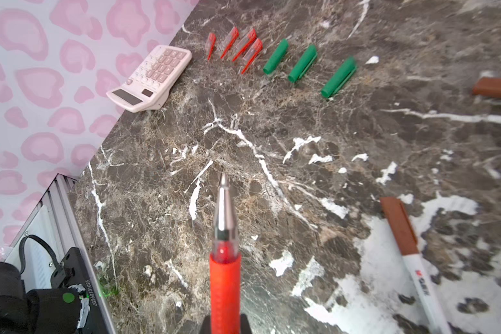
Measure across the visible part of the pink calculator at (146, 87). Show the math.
Real span: about 14.4 cm
Edges: (125, 109), (186, 49)
Span in the image = sqrt((186 - 125)^2 + (109 - 49)^2) = 86 px
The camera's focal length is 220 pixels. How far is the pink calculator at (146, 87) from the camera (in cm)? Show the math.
Depth = focal length * real span / span in the image = 220 * 14.4 / 86 = 36.8 cm
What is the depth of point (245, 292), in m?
0.214
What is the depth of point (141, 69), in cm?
42.1
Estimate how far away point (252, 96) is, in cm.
28.8
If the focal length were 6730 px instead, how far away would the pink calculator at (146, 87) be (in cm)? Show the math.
Depth = focal length * real span / span in the image = 6730 * 14.4 / 86 = 1126.9 cm
